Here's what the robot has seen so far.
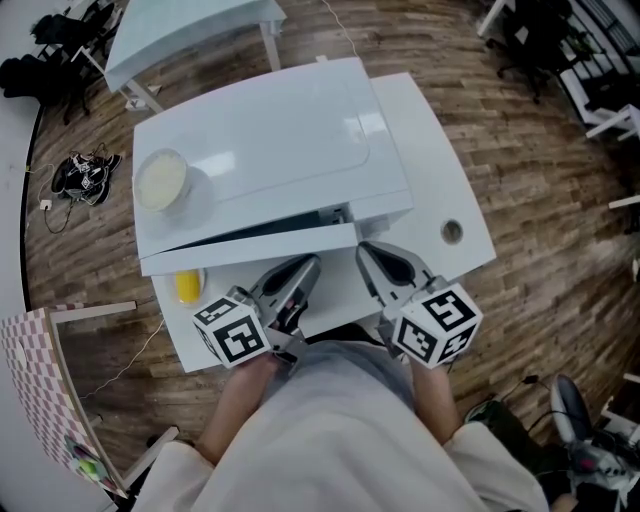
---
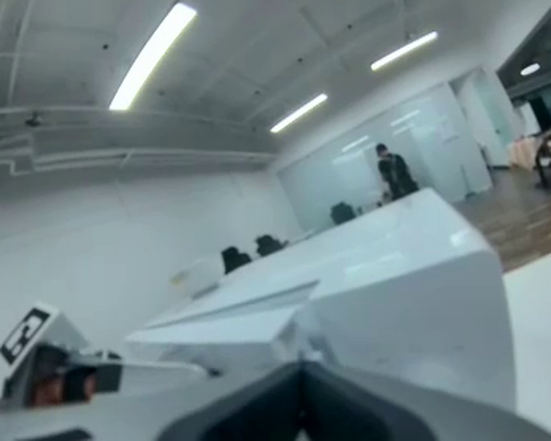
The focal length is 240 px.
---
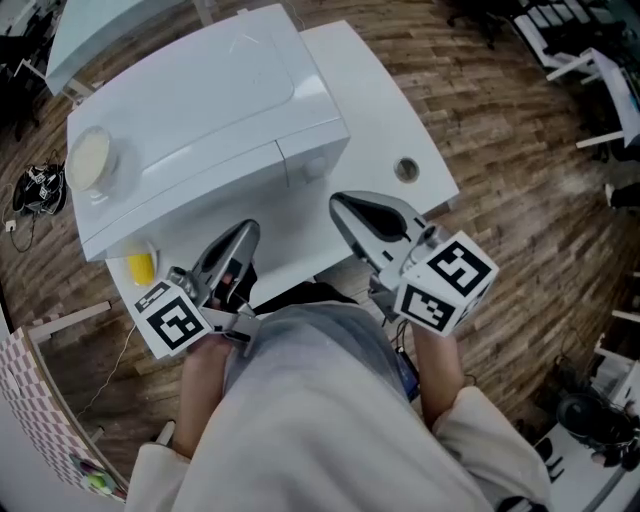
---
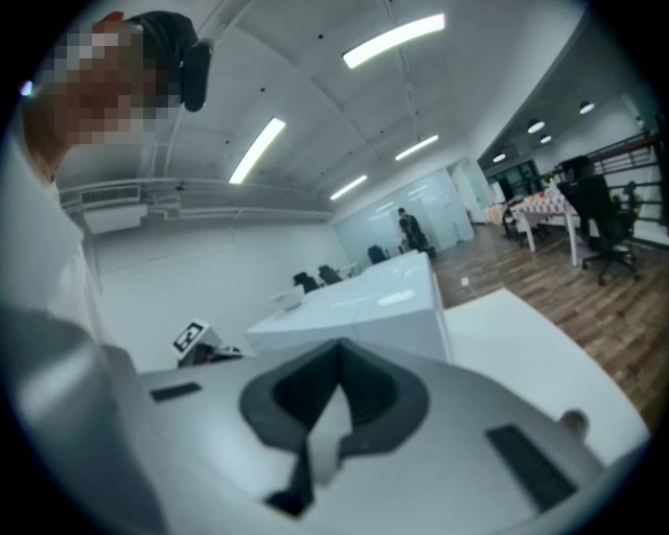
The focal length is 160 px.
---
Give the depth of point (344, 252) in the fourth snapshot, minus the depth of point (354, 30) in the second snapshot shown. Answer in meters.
2.47m.
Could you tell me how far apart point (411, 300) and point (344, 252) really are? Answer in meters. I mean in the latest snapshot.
5.98m.
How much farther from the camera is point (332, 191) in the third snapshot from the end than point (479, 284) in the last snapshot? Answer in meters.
3.72m.
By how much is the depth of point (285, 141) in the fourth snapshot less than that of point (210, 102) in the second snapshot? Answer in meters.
1.63m.
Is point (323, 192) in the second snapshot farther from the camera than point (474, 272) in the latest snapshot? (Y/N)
Y.
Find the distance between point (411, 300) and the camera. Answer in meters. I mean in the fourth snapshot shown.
0.17m.
